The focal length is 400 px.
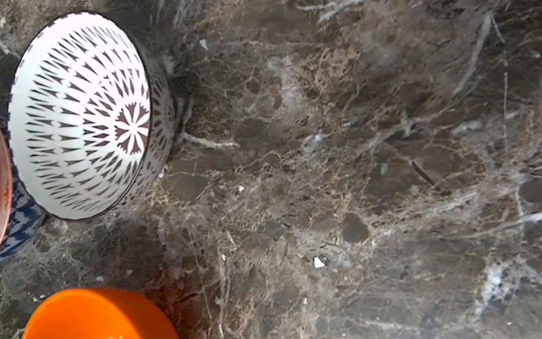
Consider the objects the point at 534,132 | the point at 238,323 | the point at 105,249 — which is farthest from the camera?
the point at 105,249

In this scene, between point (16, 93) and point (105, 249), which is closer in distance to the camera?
point (16, 93)

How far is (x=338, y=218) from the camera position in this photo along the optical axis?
23.6 centimetres

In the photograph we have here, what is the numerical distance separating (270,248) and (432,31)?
0.506 feet

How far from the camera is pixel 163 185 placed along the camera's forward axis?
293 mm

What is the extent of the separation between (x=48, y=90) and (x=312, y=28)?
0.178 m

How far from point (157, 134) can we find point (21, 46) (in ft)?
0.697

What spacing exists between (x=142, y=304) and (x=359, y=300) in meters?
0.131

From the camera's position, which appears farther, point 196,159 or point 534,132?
point 196,159

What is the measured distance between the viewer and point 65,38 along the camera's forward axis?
264mm

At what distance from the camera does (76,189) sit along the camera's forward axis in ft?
0.902

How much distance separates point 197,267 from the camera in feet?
0.916

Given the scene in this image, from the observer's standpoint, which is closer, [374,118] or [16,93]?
[374,118]

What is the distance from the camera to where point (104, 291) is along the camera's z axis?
241 mm

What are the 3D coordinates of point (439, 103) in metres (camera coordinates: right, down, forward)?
(0.094, -0.034, 0.213)

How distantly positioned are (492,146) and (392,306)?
99mm

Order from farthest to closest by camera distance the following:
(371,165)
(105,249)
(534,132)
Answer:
(105,249) > (371,165) > (534,132)

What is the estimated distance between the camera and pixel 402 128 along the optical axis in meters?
0.222

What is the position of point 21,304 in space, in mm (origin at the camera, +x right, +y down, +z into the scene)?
(-208, 107, 355)

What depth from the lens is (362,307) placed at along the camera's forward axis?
228 millimetres

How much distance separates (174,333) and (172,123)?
0.122 meters

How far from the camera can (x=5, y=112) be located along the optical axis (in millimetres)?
369

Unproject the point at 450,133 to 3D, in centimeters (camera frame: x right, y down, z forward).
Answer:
(9.9, -1.8, 21.0)
